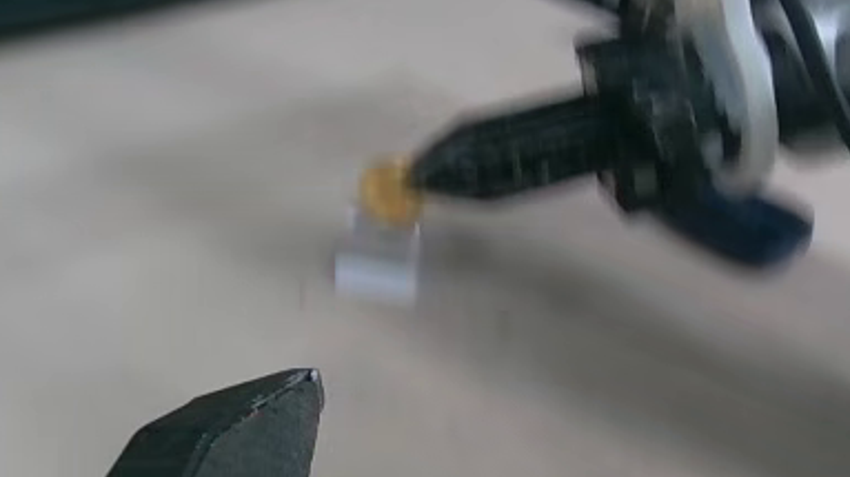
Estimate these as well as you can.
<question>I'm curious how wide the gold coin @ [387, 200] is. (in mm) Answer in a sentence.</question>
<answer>The gold coin @ [387, 200] has a width of 20 millimeters.</answer>
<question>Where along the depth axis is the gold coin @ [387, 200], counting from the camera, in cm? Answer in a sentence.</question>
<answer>Measured from the camera, the gold coin @ [387, 200] is 30.2 centimeters away.</answer>
